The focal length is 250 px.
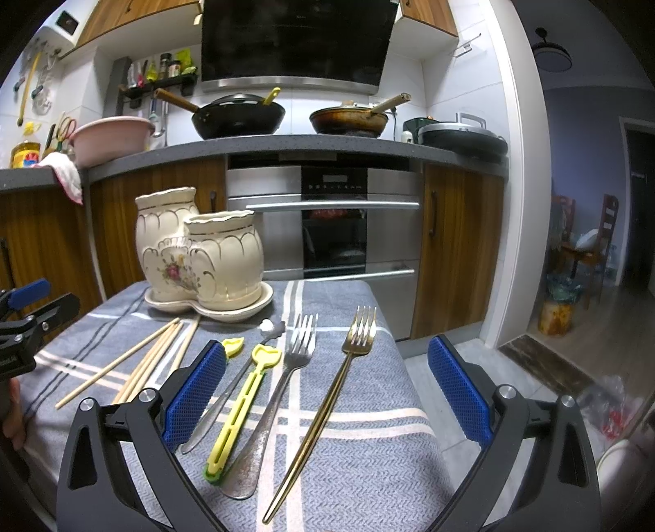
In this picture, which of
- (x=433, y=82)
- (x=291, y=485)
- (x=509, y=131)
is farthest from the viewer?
(x=433, y=82)

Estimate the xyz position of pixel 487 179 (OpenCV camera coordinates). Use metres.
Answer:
(0.617, -0.352, 0.790)

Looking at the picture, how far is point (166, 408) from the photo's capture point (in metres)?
0.06

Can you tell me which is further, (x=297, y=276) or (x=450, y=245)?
(x=450, y=245)

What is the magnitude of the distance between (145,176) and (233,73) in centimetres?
74.9

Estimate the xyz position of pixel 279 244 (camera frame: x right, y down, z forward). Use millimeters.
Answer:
(-134, -71, 683)

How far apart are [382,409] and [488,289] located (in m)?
1.04

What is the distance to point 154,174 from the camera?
1.738 ft

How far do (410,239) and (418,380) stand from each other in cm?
51.2

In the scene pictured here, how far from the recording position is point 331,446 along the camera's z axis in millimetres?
125

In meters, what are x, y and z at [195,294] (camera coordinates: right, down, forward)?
(-0.153, 0.028, 0.260)

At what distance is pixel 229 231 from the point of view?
0.23 meters

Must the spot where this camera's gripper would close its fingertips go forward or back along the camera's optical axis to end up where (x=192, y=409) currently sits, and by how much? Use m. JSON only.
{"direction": "back", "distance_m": 0.057}

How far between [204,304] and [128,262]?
0.56 meters

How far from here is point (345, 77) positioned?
989 mm

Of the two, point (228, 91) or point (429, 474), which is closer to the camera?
point (429, 474)

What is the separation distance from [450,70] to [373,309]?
4.574ft

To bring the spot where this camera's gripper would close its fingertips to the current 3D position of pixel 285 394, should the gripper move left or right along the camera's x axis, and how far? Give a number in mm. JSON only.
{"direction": "left", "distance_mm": 32}

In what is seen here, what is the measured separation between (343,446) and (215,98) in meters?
1.38

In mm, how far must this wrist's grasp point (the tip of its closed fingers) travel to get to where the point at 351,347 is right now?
102

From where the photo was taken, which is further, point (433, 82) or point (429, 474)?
point (433, 82)

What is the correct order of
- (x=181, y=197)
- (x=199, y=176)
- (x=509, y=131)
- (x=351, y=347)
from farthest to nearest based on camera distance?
(x=509, y=131) → (x=199, y=176) → (x=181, y=197) → (x=351, y=347)

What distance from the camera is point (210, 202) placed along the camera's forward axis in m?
0.60

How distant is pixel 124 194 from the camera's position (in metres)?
0.52

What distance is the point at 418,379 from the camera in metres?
0.83

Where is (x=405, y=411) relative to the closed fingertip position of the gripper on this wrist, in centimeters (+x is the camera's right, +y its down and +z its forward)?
(5.1, 6.0, 1.8)

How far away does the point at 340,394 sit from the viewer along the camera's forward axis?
16.9 cm
